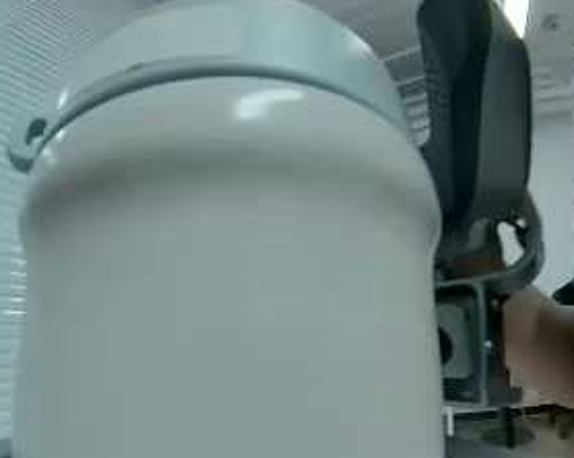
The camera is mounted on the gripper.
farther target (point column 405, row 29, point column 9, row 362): point column 405, row 29
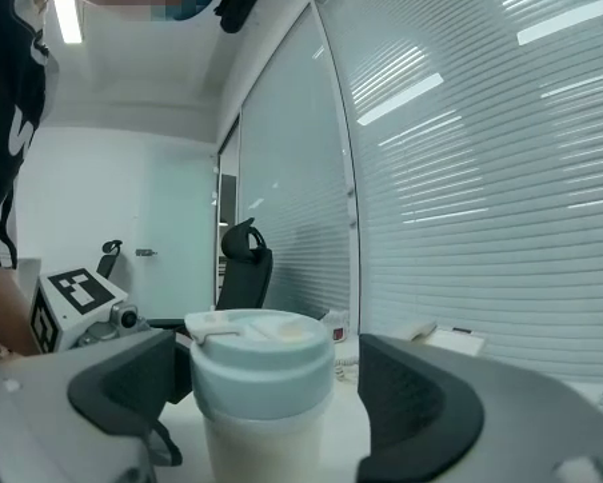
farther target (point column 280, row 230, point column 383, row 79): point column 280, row 230
